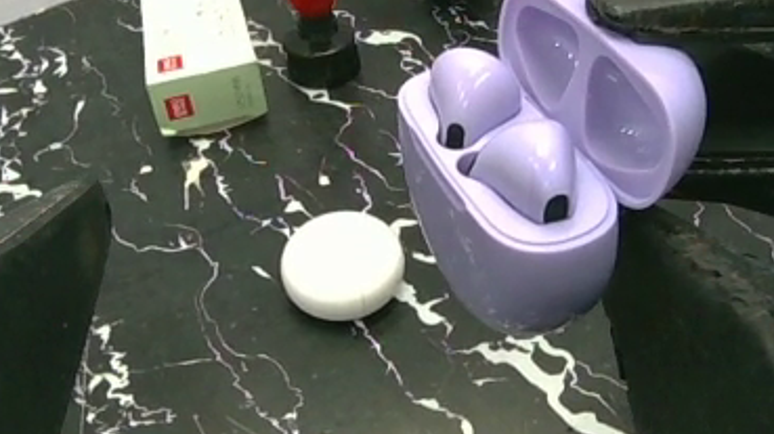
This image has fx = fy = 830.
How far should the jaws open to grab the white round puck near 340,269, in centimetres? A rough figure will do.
5 centimeters
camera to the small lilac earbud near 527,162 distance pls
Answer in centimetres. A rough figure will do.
11 centimeters
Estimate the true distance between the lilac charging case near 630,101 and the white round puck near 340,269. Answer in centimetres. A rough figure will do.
22 centimeters
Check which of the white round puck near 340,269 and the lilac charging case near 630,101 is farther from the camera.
the white round puck
